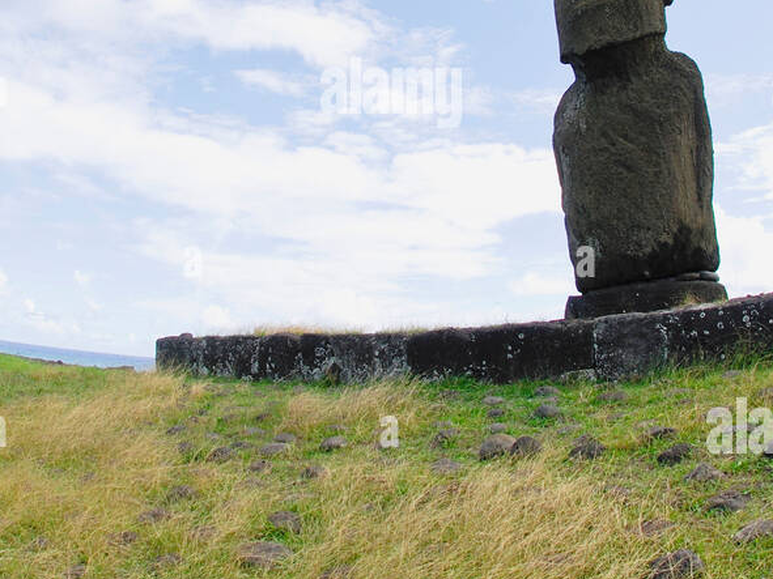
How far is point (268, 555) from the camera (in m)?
4.520
